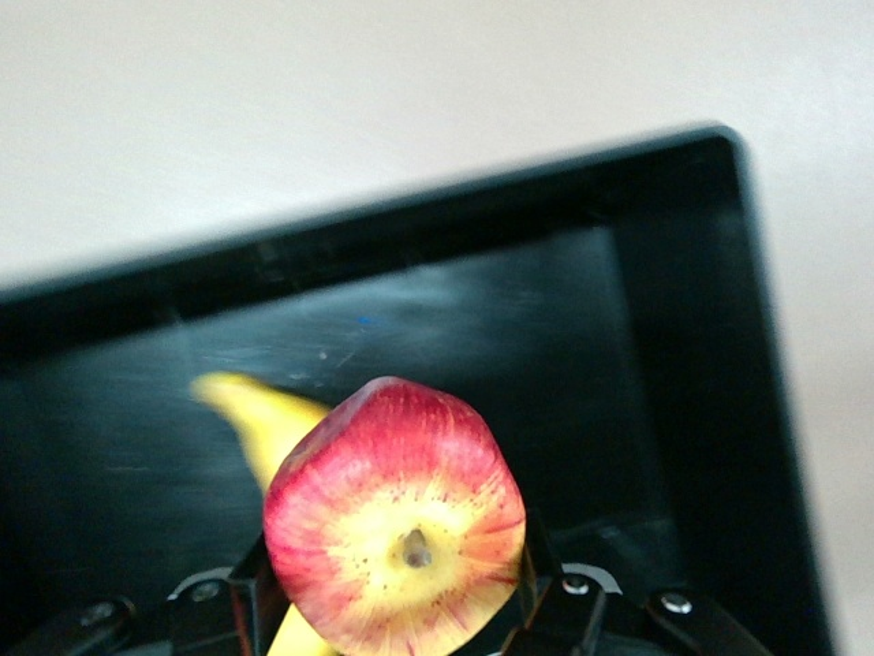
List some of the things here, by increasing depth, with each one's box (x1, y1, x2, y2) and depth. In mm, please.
1. yellow banana: [191, 372, 339, 656], 239 mm
2. black plastic tray: [0, 128, 830, 655], 279 mm

